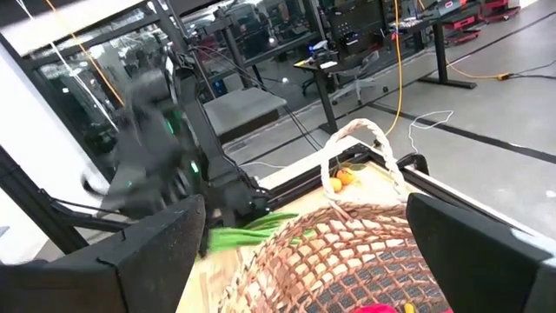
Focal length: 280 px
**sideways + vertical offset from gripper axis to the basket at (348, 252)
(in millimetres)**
Right by 87mm; down by 229mm

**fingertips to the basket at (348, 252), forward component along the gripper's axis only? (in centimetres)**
25.0cm

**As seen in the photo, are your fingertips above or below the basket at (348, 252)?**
Above

